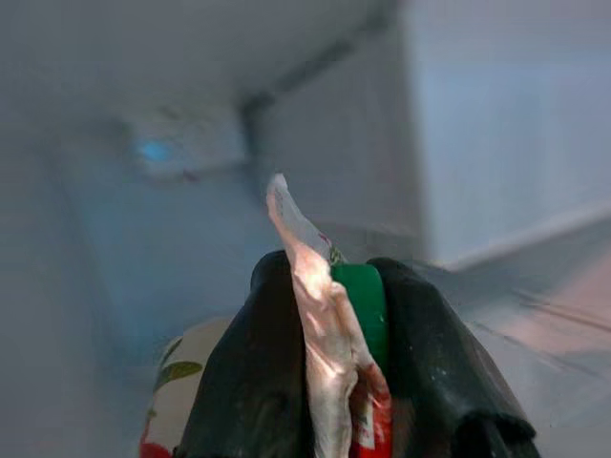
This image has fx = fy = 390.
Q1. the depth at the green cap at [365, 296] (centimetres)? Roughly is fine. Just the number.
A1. 7

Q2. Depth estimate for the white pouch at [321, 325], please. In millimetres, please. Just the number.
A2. 60

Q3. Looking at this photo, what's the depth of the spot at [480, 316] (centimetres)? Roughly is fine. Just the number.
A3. 32

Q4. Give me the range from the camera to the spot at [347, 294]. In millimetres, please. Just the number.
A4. 62

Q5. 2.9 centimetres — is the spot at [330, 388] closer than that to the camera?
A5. no

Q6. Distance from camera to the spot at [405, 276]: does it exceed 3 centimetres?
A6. yes

